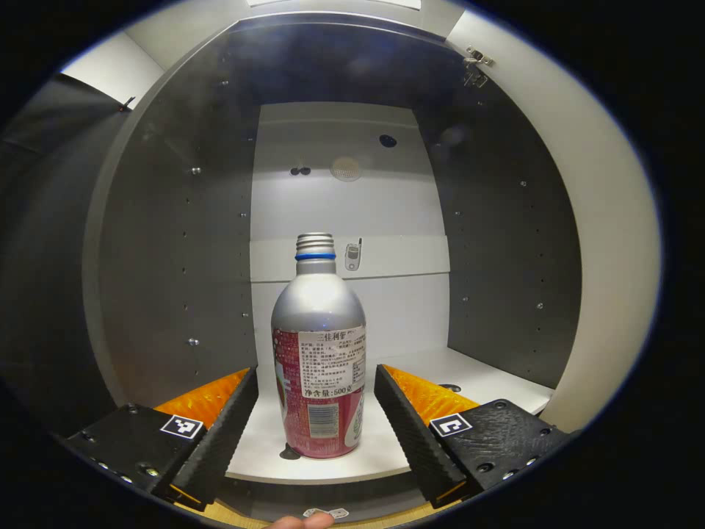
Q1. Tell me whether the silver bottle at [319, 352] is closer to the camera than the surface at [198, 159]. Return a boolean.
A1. true

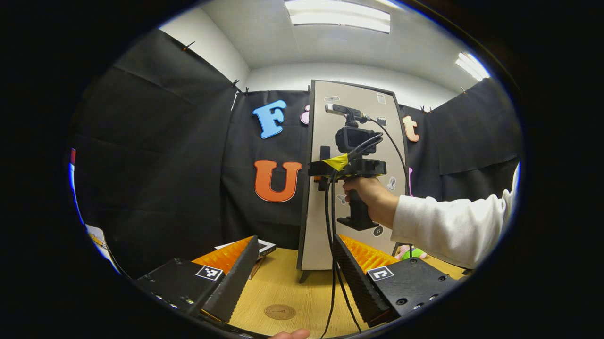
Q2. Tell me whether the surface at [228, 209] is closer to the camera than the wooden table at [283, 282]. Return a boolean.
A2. false

